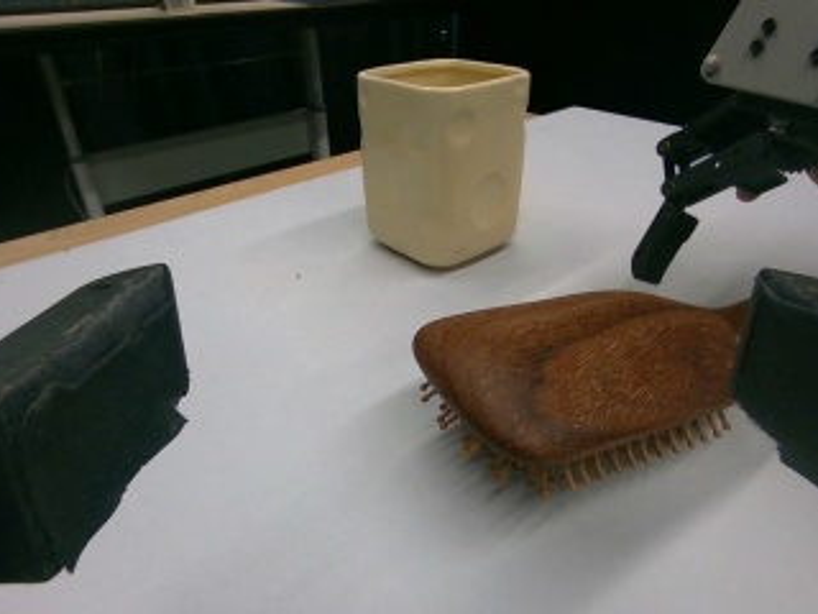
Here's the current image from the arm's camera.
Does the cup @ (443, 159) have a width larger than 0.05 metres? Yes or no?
Yes
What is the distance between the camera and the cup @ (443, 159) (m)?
It's about 0.301 metres away.
